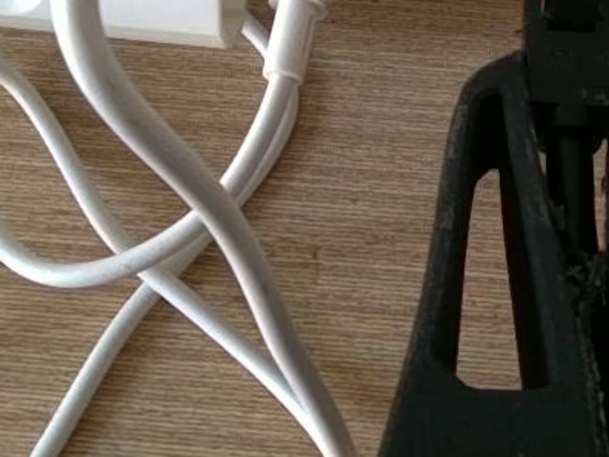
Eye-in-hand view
What's nearer the camera in this picture, the spot at (6, 213) or the spot at (212, 42)?
a: the spot at (6, 213) b: the spot at (212, 42)
b

For this image, determine the depth of the spot at (266, 145).
a: 0.211 m b: 0.142 m
b

What is the Euclidean distance between the spot at (380, 176) and the spot at (266, 145), in m?
0.017 m

What's the straight distance from the spot at (6, 213) over to the spot at (289, 228)?
a: 0.042 m b: 0.070 m c: 0.196 m d: 0.117 m
a

